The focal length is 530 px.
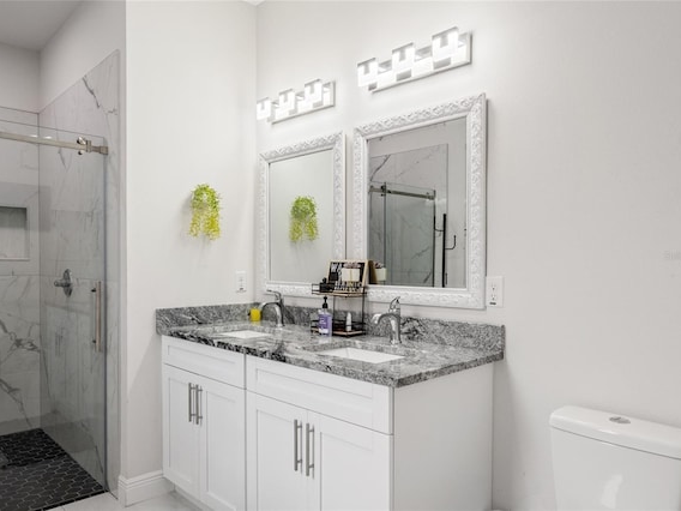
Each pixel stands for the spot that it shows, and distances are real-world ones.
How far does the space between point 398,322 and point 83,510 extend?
1787 mm

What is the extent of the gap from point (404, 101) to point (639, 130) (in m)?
0.98

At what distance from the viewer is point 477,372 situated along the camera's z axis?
79.3 inches

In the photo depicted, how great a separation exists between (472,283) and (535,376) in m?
0.41

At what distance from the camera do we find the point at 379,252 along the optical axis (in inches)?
98.7

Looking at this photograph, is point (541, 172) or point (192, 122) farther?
point (192, 122)

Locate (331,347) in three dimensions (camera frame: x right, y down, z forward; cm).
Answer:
(-4, 39, 229)

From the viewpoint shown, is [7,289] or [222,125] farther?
[222,125]

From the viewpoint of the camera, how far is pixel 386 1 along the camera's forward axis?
8.16 ft

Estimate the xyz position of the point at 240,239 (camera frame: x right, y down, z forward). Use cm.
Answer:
(-58, -9, 309)

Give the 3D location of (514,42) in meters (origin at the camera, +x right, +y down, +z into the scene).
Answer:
(0.66, -0.81, 2.06)

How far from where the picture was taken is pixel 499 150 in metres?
2.10

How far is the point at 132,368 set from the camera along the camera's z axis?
2.64 meters

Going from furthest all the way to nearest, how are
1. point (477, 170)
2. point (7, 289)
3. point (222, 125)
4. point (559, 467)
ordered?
point (222, 125) > point (7, 289) > point (477, 170) > point (559, 467)

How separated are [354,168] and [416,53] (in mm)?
593

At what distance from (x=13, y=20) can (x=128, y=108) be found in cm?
140

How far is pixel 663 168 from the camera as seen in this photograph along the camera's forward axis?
1699 millimetres

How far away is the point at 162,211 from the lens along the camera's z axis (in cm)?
274

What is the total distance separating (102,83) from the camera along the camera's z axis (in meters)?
2.83

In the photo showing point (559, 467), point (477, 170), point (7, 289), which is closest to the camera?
point (559, 467)

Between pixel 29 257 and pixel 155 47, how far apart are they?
1.23 m

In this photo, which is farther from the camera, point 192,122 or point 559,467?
point 192,122

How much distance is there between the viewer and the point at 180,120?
2.82 meters
